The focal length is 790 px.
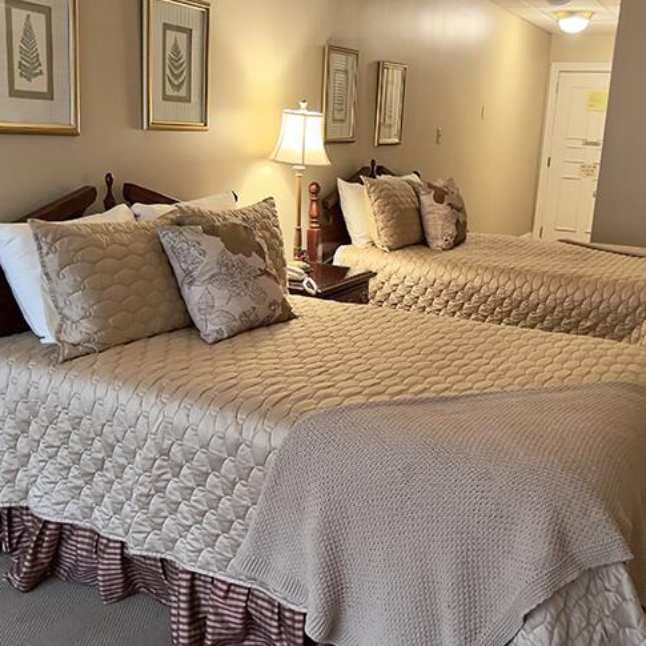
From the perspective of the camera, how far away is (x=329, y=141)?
4496 mm

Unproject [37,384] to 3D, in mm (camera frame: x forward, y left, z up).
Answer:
(2304, 824, -177)

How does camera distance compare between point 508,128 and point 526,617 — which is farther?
point 508,128

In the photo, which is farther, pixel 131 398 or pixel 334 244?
pixel 334 244

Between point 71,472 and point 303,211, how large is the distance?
2433 mm

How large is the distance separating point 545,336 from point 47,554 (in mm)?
1754

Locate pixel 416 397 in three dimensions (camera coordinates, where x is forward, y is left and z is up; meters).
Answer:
(2.07, -0.25, -0.20)

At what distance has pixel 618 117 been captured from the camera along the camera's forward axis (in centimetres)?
576

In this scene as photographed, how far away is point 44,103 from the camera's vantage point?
2.69 meters

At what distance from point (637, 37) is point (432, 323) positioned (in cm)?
386

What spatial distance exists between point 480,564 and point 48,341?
1491 mm

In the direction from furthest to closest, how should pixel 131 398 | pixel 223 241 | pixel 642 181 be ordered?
pixel 642 181
pixel 223 241
pixel 131 398

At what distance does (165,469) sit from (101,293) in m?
0.61

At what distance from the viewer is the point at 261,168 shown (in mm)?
3938

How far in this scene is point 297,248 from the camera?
4063mm

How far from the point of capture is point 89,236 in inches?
95.8

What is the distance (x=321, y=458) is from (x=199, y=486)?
15.8 inches

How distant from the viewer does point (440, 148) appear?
6002 mm

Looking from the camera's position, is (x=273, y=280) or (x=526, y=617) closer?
(x=526, y=617)

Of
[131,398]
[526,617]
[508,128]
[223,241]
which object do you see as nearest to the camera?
[526,617]

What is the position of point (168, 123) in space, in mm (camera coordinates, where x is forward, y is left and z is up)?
(3252, 633, 819)

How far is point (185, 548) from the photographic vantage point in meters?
2.11

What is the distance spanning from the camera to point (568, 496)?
164 centimetres
